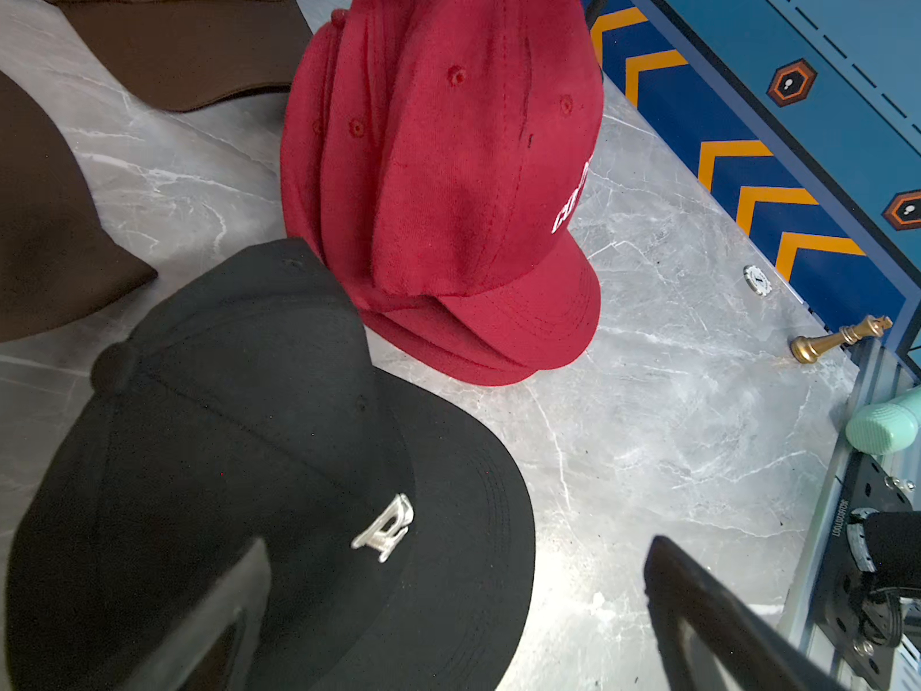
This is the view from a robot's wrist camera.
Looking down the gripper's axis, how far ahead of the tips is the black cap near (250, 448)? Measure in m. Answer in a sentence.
The black cap near (250, 448) is 0.034 meters ahead.

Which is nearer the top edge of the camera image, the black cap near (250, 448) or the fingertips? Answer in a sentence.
The black cap near (250, 448) is nearer the top of the camera image than the fingertips.

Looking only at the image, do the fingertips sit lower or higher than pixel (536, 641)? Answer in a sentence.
The fingertips are higher in the image.

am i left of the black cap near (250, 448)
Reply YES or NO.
NO

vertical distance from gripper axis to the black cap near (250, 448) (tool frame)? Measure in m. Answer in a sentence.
The black cap near (250, 448) is 0.003 meters up.

